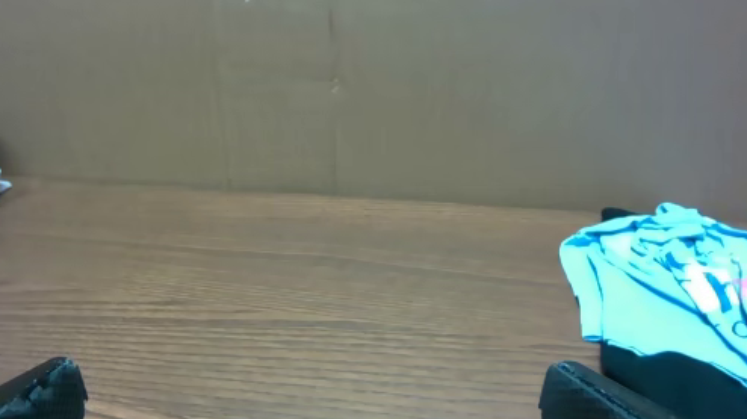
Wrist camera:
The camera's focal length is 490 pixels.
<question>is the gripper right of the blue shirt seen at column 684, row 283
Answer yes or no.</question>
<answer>No</answer>
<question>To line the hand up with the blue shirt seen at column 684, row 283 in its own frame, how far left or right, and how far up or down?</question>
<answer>Right by 31 cm / down by 16 cm</answer>
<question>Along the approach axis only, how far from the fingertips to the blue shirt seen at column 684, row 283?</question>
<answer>28 cm</answer>
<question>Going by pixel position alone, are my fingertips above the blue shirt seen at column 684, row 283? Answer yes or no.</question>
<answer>No</answer>
